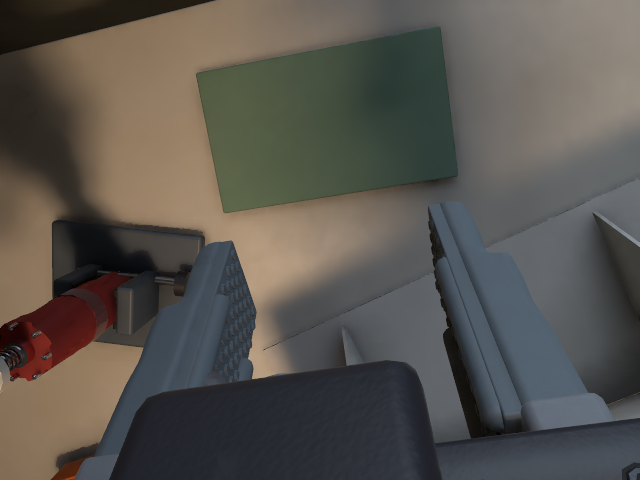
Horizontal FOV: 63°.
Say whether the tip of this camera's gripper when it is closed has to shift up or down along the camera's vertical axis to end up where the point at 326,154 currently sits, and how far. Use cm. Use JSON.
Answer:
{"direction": "up", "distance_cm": 8.4}

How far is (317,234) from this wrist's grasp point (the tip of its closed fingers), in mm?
340

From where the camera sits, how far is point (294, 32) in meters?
0.466

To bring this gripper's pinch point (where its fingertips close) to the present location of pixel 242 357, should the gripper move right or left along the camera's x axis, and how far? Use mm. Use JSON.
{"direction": "left", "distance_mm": 26}

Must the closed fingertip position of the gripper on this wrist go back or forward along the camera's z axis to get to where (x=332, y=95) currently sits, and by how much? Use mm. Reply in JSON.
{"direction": "forward", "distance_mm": 307}

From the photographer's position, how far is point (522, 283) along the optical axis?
110mm

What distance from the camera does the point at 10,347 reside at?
13.65 inches

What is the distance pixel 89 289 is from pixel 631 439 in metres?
0.434

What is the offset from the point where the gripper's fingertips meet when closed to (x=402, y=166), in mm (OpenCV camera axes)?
(69, -73, 313)

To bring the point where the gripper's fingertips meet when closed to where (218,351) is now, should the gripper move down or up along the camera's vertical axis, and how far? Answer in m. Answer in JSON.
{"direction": "down", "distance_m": 0.019}

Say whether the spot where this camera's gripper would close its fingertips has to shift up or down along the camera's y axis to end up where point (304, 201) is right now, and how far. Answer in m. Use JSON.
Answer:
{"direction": "up", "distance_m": 0.043}

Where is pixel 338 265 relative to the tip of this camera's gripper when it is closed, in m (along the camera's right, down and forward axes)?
(0.013, 0.018, 0.344)

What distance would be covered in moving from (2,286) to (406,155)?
427mm

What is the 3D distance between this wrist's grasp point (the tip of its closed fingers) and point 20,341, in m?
0.292

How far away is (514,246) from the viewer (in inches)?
18.94

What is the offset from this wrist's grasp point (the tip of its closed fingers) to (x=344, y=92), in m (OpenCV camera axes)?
(0.017, -0.137, 0.306)

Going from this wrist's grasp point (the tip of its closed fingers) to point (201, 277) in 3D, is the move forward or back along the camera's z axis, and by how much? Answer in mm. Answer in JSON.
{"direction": "back", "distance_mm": 20}

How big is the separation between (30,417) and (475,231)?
1.929ft

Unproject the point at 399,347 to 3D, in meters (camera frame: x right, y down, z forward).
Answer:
(0.077, 0.105, 0.509)

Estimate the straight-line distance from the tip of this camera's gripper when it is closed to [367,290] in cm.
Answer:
35.1
